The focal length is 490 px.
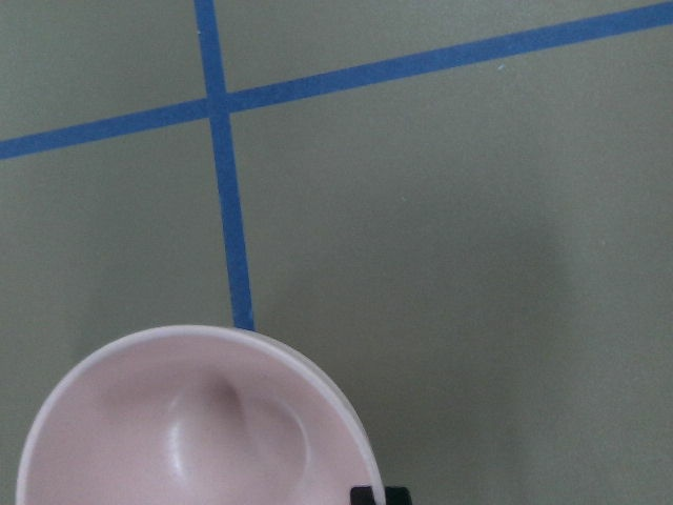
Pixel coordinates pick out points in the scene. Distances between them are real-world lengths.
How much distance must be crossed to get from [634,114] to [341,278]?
0.14 m

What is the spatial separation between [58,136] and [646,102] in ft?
0.90

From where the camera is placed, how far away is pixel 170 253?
23.0 cm

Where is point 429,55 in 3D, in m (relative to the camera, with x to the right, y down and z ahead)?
(0.042, -0.088, 0.219)

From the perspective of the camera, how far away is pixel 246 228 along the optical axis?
0.740 feet

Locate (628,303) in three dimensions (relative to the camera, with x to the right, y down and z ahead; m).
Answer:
(0.120, 0.022, 0.199)

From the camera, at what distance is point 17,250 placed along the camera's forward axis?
242 mm

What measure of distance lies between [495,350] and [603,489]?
0.225ft

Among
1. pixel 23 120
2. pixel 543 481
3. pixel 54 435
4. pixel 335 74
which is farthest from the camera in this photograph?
pixel 23 120

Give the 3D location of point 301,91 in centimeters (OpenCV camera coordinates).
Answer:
(-1.7, -7.5, 22.6)

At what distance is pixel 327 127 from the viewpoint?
22.3cm

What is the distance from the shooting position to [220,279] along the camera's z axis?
0.740ft

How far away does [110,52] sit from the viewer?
242 millimetres

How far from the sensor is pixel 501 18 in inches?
8.49

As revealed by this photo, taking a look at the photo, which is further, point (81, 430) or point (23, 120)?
point (23, 120)

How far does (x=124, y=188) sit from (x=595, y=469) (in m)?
0.24

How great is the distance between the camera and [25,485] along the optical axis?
0.535ft

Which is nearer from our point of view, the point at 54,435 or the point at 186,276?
the point at 54,435

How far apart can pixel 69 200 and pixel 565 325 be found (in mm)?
237

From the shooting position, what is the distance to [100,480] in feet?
0.60

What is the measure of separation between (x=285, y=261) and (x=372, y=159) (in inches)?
2.40

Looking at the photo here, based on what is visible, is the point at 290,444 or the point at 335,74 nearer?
the point at 290,444

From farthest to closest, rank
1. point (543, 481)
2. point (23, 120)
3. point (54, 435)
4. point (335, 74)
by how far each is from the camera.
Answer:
1. point (23, 120)
2. point (335, 74)
3. point (543, 481)
4. point (54, 435)
